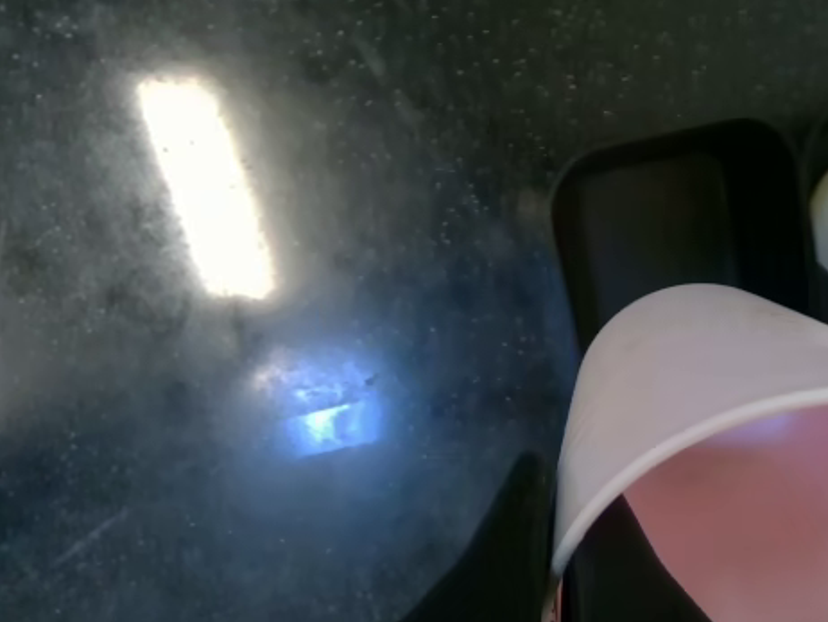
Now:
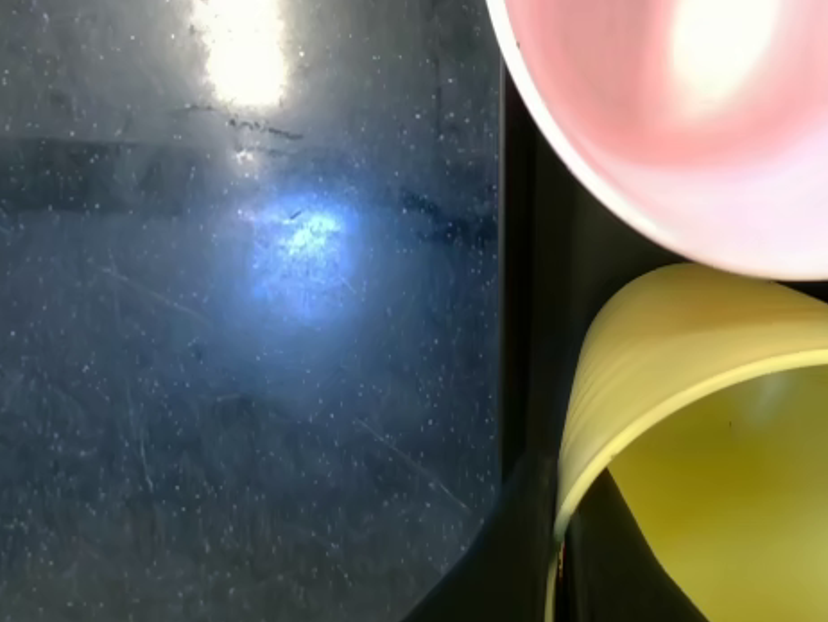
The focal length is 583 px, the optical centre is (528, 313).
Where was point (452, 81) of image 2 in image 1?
[509, 331]
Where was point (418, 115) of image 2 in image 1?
[494, 355]
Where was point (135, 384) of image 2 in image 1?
[352, 566]
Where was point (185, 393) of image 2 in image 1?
[384, 562]
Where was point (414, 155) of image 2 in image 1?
[496, 378]
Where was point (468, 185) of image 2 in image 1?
[532, 385]
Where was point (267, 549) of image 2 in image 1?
out of view
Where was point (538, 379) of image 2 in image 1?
hidden
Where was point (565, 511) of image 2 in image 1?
on the gripper
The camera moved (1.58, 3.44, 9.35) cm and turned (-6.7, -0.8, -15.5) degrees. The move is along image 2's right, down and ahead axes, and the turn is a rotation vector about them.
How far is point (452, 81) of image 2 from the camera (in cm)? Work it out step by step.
In image 1: (509, 331)
Lens distortion: small
With the camera's turn undone = (509, 331) rotated by (6.7, 0.8, 15.5) degrees = (522, 259)
Parallax in y = 259 - 81 = 178 px
Pixels from centre = 259 - 313 = -54 px
Depth = (focal length * move down - pixels from centre * move ahead) / parallax = (583 * 3.44 - (-54) * 9.35) / 178 = (2005.52 - (-504.9)) / 178 = 2510.42 / 178 = 14.1 cm
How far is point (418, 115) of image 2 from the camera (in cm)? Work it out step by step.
In image 1: (494, 355)
Lens distortion: small
With the camera's turn undone = (494, 355) rotated by (6.7, 0.8, 15.5) degrees = (501, 278)
Parallax in y = 278 - 115 = 163 px
Pixels from centre = 278 - 313 = -35 px
Depth = (focal length * move down - pixels from centre * move ahead) / parallax = (583 * 3.44 - (-35) * 9.35) / 163 = (2005.52 - (-327.25)) / 163 = 2332.77 / 163 = 14.3 cm
